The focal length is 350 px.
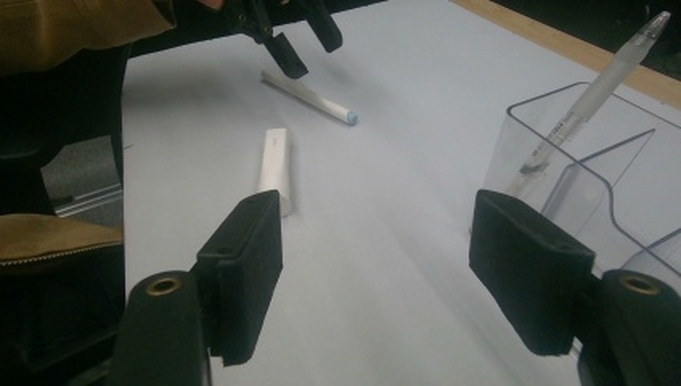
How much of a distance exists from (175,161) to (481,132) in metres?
0.285

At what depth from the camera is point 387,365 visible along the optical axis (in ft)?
0.628

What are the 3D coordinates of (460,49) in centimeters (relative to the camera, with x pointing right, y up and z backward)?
(15.5, 18.6, -45.1)

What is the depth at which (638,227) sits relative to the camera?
196 millimetres

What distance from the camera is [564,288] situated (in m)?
0.068

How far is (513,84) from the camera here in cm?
38.9

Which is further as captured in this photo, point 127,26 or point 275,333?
point 127,26

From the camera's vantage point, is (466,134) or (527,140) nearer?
(527,140)

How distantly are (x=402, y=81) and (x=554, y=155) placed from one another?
0.880 ft

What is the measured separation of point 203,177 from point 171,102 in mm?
140

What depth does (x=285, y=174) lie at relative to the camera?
0.275 meters

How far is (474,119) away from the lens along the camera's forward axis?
0.345 metres

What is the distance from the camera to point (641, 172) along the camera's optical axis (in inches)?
7.25

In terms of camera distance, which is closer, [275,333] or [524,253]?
[524,253]

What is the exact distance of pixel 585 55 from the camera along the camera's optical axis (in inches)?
17.87

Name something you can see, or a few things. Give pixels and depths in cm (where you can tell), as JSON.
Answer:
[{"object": "white stick", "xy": [275, 164], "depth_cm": 27.9}, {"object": "white pen", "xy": [309, 98], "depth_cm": 36.6}, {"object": "clear holder", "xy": [579, 177]}]

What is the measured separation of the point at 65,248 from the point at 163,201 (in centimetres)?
10.8

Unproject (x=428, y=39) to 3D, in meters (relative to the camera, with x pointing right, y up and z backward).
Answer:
(0.120, 0.209, -0.474)
